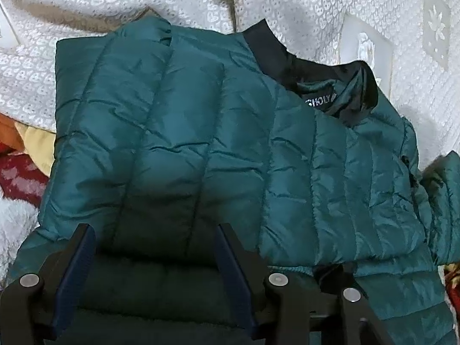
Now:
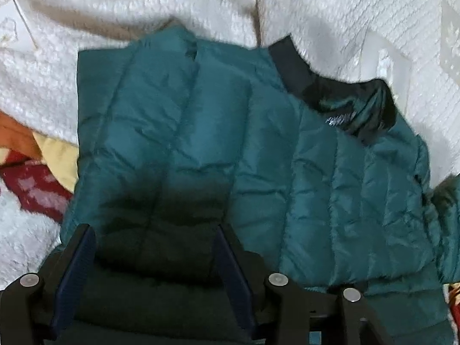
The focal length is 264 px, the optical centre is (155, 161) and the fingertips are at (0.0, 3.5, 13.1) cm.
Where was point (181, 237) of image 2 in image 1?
[155, 215]
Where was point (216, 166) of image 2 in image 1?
[190, 144]
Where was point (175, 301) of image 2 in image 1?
[151, 281]
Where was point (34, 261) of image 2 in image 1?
[15, 245]
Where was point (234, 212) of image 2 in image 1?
[209, 188]
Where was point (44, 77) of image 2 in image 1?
[25, 70]
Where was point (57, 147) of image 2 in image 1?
[37, 135]
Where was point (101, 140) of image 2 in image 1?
[76, 122]
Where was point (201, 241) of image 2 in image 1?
[176, 218]
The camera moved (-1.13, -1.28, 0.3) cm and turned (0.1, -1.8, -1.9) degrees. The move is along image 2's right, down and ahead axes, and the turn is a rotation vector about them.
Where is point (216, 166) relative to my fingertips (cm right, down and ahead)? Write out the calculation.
Match in image 1: (190, 144)
Lens distortion: small
Without the rotation = (190, 144) rotated by (-0.1, 1.8, 1.9) degrees = (199, 146)
Disparity in y = 146 − 166 = -20 px
Pixels from centre = 146 − 161 = -15 px
Depth = (focal length × move down − pixels from centre × move ahead) / disparity = (264 × (-1.28) − (-15) × 0.3) / (-20) = (-337.92 − (-4.5)) / (-20) = -333.42 / (-20) = 16.7 cm
Right of the camera = (x − centre x) × depth / focal length = (216 − 155) × 16.7 / 264 = 3.9 cm
Down from the camera = (y − centre y) × depth / focal length = (166 − 161) × 16.7 / 264 = 0.3 cm
From the fingertips = (right, down, depth) − fingertips = (3.9, 0.3, 16.7) − (0.0, 3.5, 13.1) = (3.9, -3.2, 3.6) cm
If I closed now, would that point be between the fingertips? no
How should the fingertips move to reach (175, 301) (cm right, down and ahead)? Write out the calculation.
Match in image 1: (151, 281)
Lens distortion: too large to triangulate
Depth by eye ≈ 13.6 cm
Right of the camera ≈ 1.2 cm
Down from the camera ≈ 8.1 cm
From the fingertips = (right, down, depth) − fingertips = (1.2, 8.1, 13.6) − (0.0, 3.5, 13.1) = (1.2, 4.6, 0.5) cm
If I closed now, would that point be between the fingertips? no
